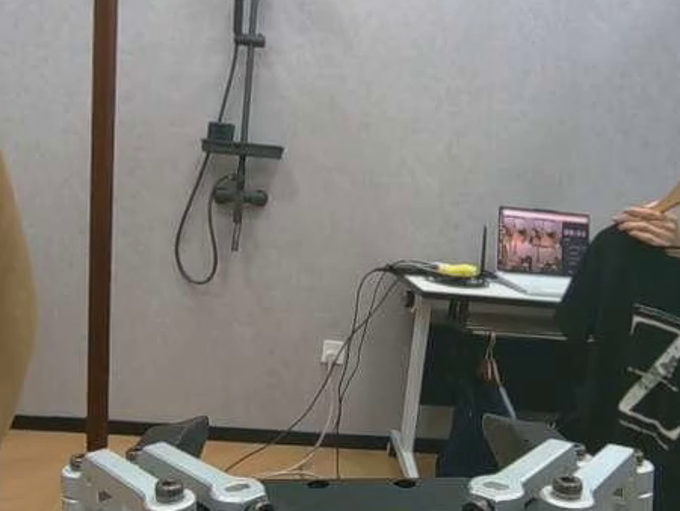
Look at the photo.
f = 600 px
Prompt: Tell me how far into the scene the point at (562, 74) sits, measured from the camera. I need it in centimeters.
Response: The camera is 222 cm from the point at (562, 74).

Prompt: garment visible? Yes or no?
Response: Yes.

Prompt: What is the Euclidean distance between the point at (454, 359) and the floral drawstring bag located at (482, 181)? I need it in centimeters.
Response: I can't tell, because I don't see any floral drawstring bag.

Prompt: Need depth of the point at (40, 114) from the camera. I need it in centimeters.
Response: Around 203 cm.

